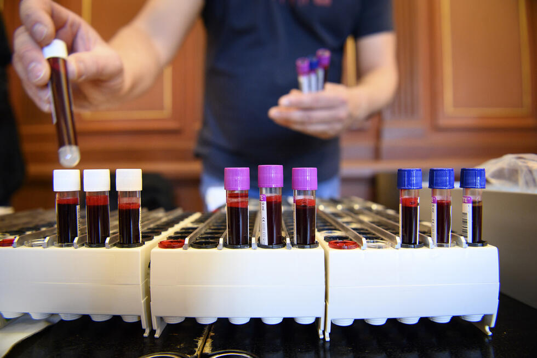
How long is it, the blood sample tube @ (62, 103)? Report lengths in inches. No need to be exact. Answer in a sentence.
It measures roughly 4 inches.

Work out how far the tube rack base @ (238, 286) is from the white plastic tube rack @ (411, 284). Report lengths in inches. No need to be exact. Tell me briefly.
~4 inches

Estimate how far from the lens the blood sample tube @ (62, 103) is. Report lengths in inches. No need to be exact. Answer in a sentence.
Its depth is about 10 inches.

